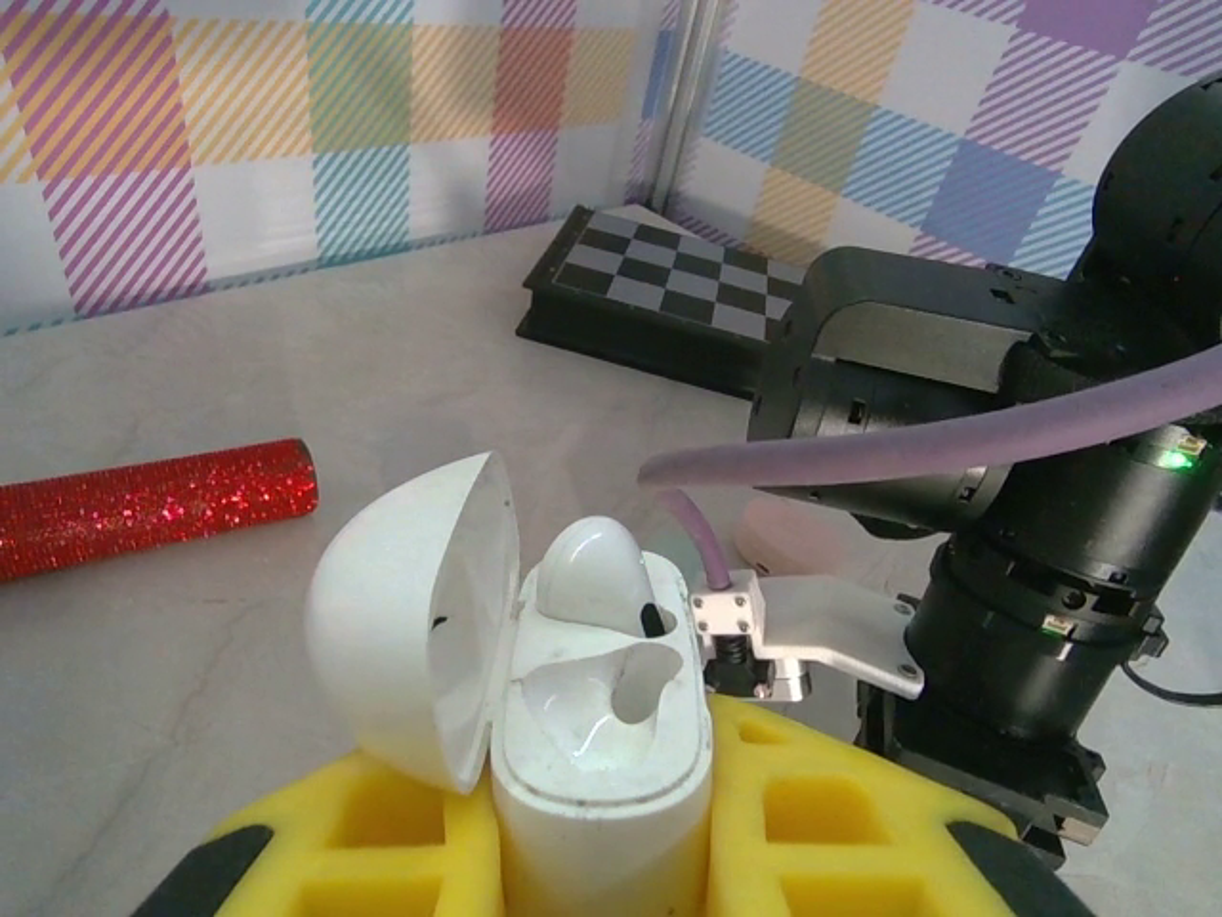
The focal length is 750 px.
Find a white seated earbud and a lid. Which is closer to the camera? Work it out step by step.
White seated earbud: pixel (592, 572), depth ≈ 8.4 cm
Lid: pixel (413, 591), depth ≈ 6.1 cm
Depths: 6.1 < 8.4
Closer: lid
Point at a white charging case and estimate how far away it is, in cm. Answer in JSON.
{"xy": [443, 660], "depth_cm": 6.2}
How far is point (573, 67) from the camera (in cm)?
69.9
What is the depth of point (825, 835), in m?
0.07
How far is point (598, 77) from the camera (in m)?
0.73
